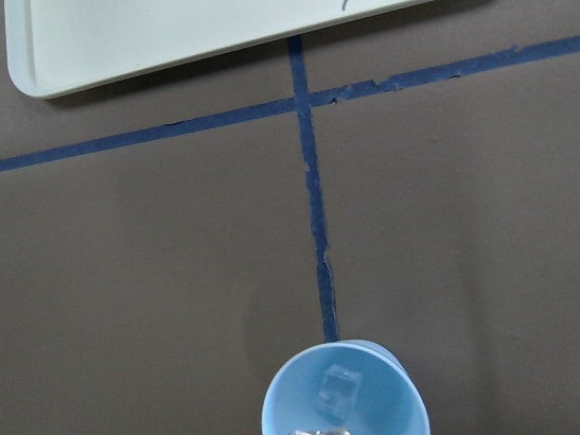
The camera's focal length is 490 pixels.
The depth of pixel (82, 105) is 37.4 centimetres.
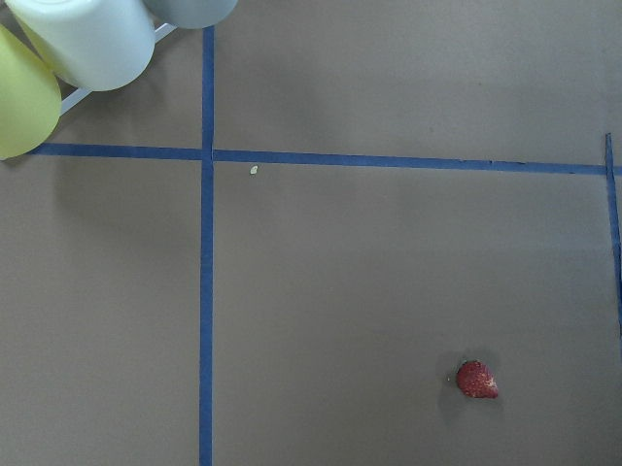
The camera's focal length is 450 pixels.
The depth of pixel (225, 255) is 37.5 centimetres.
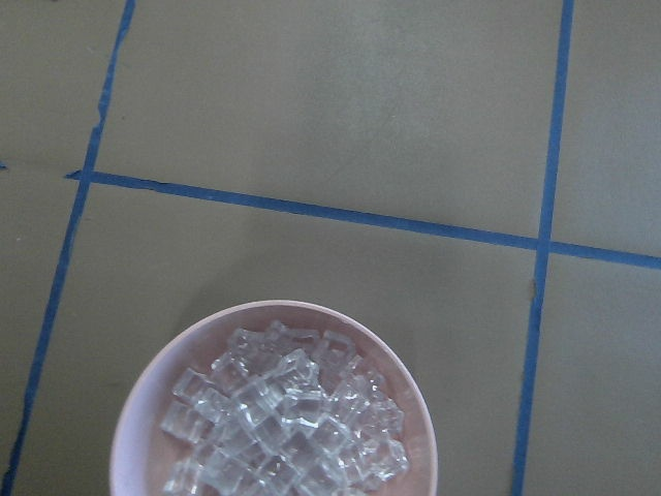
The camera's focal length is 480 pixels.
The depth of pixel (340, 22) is 44.0 centimetres.
